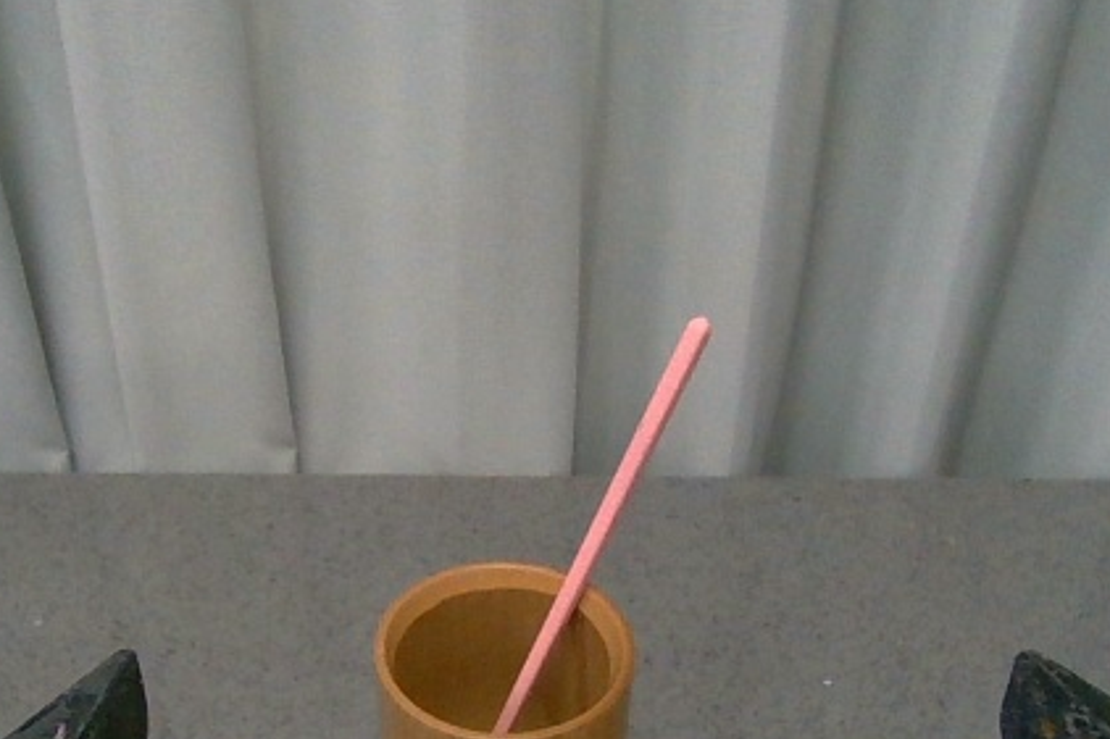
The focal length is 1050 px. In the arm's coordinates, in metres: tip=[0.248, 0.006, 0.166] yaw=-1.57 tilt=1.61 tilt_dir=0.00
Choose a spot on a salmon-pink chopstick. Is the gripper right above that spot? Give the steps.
Salmon-pink chopstick: at (690, 345)
Where the gripper would land: below the image
Error right in the image ≈ 0.058 m
Error up in the image ≈ 0.219 m
Image right, in the arm's axes = (cos(yaw), sin(yaw)) = (cos(-1.57), sin(-1.57)) = (0.001, -1.000)
Image up, in the arm's axes = (-sin(yaw), cos(yaw)) = (1.000, 0.001)
Move = error right · image right + error up · image up = 0.058 · (0.001, -1.000) + 0.219 · (1.000, 0.001) = (0.219, -0.058) m
Target = tip + move = (0.248, 0.006) + (0.219, -0.058) = (0.467, -0.052) m
Distance to move = √(0.219² + (-0.058)²) = 0.227 m
Lined up (within 0.02 m)? 0.227 ≥ 0.02, so no
